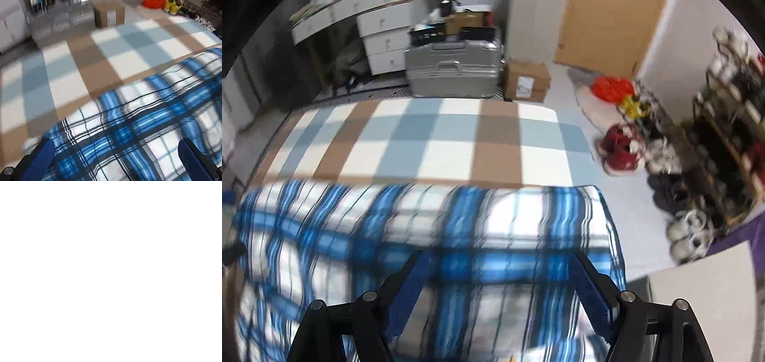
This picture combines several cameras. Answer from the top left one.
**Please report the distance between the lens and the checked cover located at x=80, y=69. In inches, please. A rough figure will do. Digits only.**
11

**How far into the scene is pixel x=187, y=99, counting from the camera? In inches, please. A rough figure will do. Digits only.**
8

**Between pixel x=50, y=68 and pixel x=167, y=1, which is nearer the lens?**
pixel x=50, y=68

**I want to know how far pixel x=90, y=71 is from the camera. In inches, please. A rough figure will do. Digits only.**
11

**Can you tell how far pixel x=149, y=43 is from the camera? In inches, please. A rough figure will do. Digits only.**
12

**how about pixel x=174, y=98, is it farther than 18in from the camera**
no

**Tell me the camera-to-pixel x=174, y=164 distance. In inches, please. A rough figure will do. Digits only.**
6

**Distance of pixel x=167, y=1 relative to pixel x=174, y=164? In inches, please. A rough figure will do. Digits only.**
62

